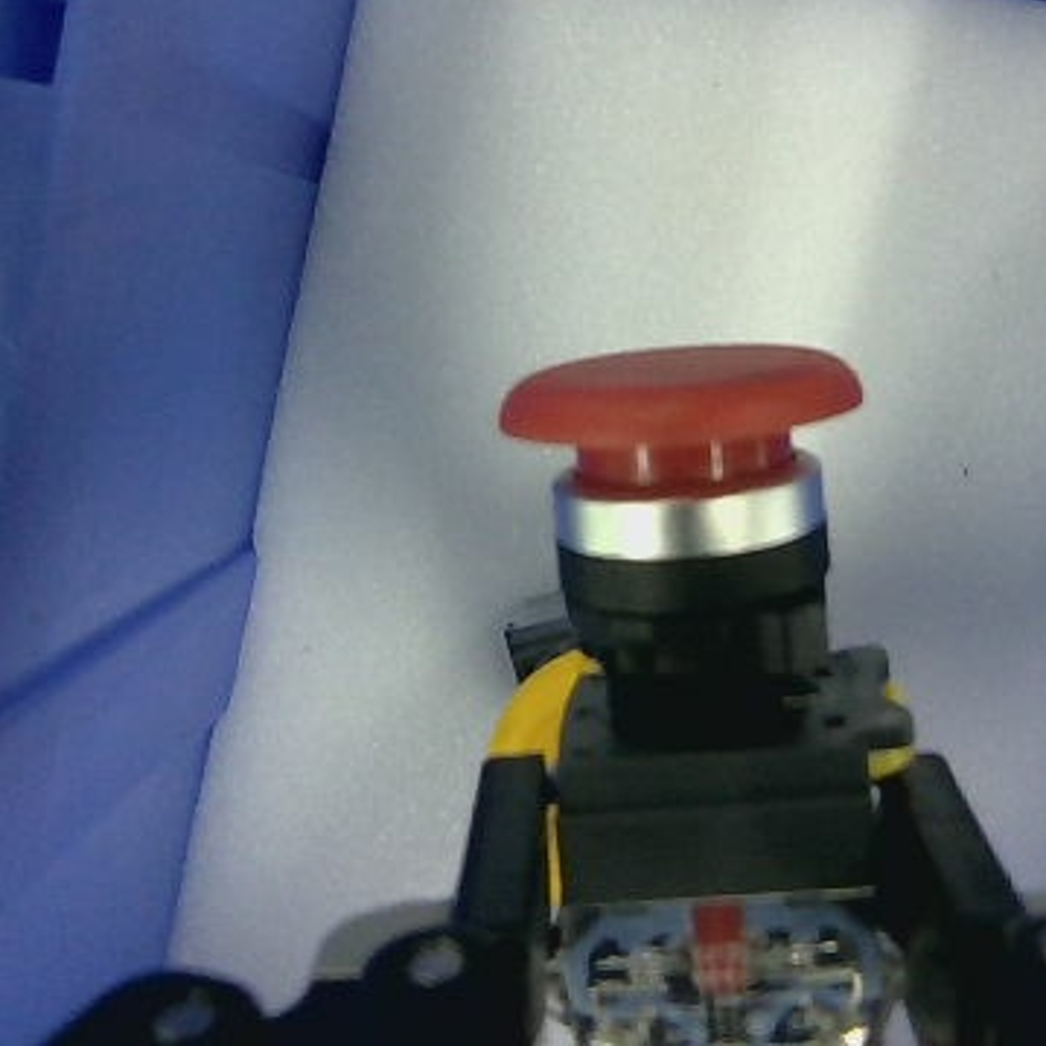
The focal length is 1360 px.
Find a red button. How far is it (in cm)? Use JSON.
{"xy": [680, 400], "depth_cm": 14.5}
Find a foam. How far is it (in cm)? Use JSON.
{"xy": [1044, 319], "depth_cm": 24.4}
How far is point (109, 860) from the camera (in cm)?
20.6
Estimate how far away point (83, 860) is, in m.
0.195
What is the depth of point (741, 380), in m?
0.148
